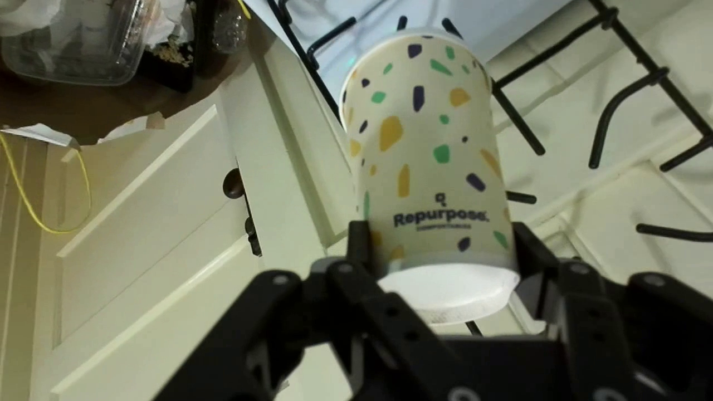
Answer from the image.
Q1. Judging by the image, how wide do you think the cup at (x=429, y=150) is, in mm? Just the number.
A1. 60

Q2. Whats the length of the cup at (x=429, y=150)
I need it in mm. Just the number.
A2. 134

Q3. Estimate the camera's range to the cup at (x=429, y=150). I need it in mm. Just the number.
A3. 160

